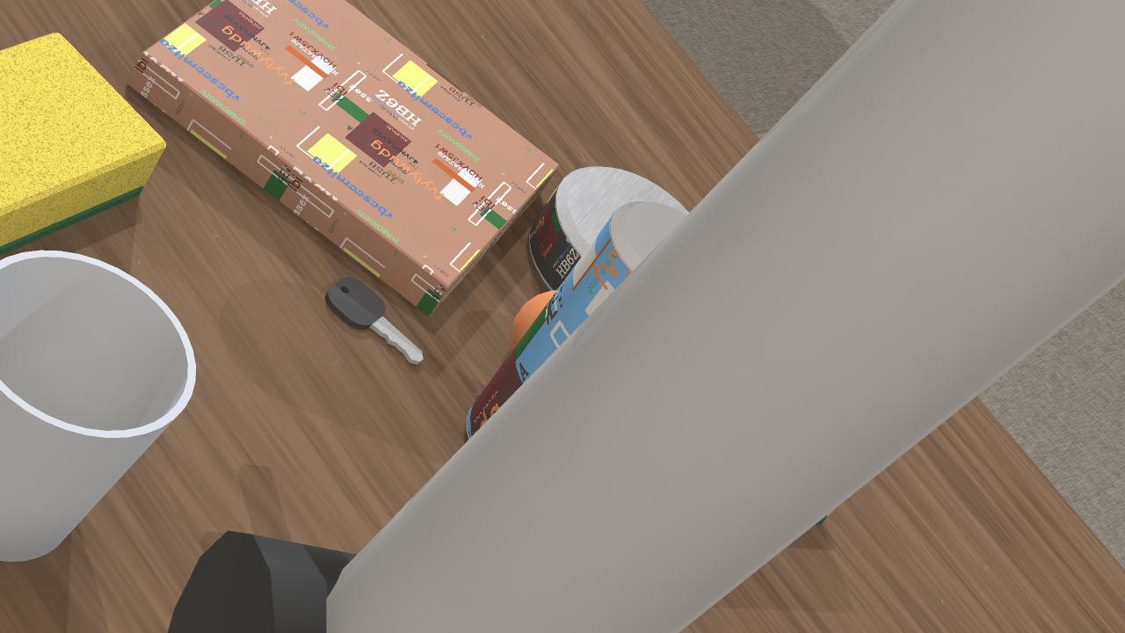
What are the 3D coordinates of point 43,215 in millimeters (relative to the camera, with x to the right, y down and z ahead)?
(-207, -40, 923)

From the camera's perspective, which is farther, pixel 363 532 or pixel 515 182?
pixel 515 182

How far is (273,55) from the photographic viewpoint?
106.0cm

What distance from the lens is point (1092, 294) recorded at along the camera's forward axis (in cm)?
49.1

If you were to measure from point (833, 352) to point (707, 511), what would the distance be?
0.219 feet

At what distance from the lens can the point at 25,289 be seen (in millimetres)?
811

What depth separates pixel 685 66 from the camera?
1.271 m

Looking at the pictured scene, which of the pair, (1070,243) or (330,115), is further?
(330,115)

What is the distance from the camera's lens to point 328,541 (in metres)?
0.908

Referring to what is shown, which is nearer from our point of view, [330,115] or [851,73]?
[851,73]

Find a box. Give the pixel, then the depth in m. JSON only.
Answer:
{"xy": [349, 134], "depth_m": 1.049}

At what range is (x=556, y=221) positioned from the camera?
106.9cm

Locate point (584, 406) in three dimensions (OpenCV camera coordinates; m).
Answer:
(0.005, 0.022, 0.566)

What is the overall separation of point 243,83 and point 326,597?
1.335ft

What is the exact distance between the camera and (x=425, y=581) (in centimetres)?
62.7

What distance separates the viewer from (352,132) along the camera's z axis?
1.052m

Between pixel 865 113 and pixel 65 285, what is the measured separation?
0.412m

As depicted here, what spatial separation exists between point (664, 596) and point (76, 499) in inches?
11.31
